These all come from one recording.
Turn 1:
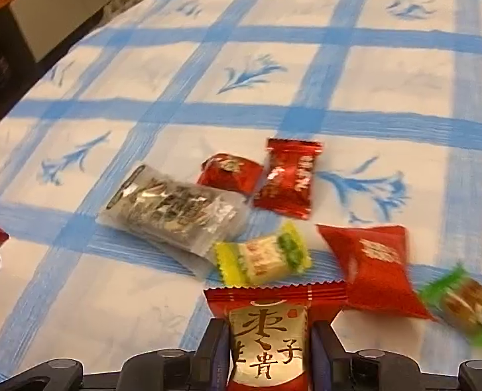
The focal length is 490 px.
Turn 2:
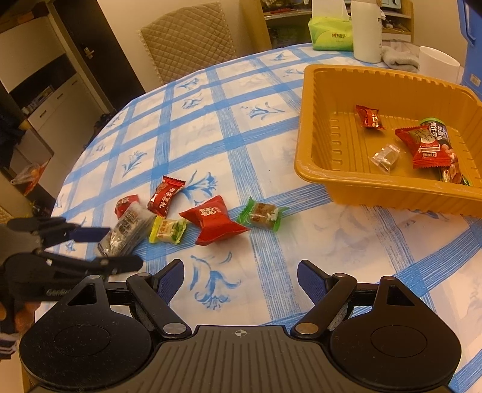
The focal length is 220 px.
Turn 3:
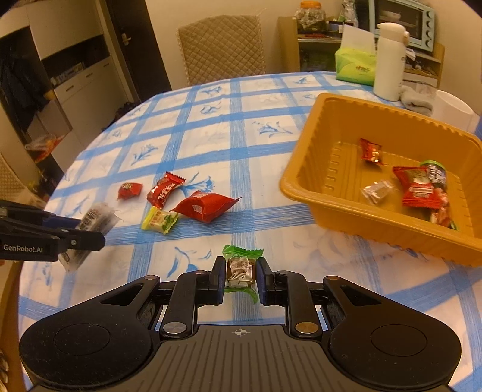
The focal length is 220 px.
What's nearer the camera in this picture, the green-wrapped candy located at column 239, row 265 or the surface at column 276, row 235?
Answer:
the green-wrapped candy located at column 239, row 265
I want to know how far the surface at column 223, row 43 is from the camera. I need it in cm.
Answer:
93cm
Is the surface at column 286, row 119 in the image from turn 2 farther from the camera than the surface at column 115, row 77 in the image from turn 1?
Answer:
no
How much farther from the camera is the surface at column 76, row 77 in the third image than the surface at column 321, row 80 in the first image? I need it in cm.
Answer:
122cm
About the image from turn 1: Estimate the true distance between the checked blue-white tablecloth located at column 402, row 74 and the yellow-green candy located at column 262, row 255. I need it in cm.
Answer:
19cm
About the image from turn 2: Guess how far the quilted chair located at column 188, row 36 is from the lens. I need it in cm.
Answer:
86cm
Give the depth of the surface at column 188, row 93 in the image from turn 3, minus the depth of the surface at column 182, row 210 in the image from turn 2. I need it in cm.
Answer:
29cm
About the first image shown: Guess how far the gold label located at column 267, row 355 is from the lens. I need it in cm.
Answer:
13cm
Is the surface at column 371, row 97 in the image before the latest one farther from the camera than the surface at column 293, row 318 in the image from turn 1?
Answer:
yes
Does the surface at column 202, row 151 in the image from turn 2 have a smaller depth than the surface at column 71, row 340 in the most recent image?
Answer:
no
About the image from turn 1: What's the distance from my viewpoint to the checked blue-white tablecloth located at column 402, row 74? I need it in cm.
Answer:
35cm
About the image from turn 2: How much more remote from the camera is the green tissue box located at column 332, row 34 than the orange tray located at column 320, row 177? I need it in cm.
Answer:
25cm
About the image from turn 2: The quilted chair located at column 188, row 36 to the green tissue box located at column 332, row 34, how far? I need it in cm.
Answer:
80cm
